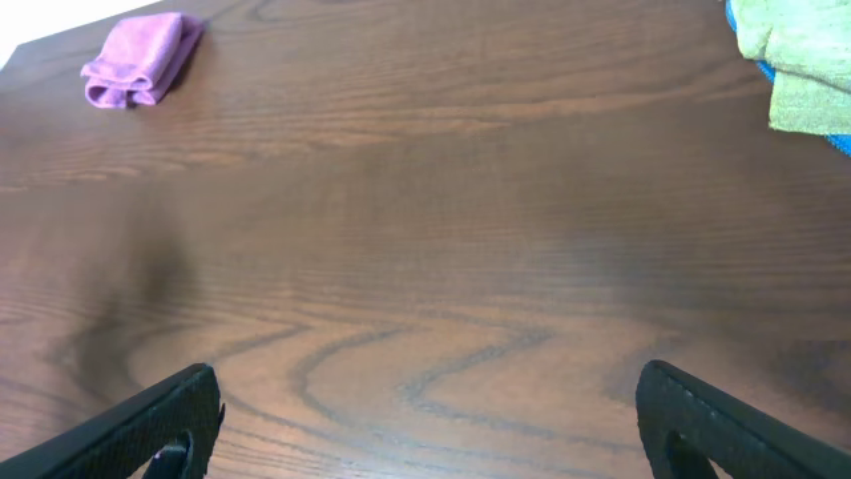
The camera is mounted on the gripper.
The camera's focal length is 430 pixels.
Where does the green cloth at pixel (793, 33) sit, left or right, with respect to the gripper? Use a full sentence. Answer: To grasp the green cloth, the jaws have to slide right.
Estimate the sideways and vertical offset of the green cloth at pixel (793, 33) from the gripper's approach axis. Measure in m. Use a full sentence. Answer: Move the gripper 0.241 meters to the right and 0.076 meters up.
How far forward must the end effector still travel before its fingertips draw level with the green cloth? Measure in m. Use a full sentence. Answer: The approach depth from the fingertips to the green cloth is about 0.240 meters.
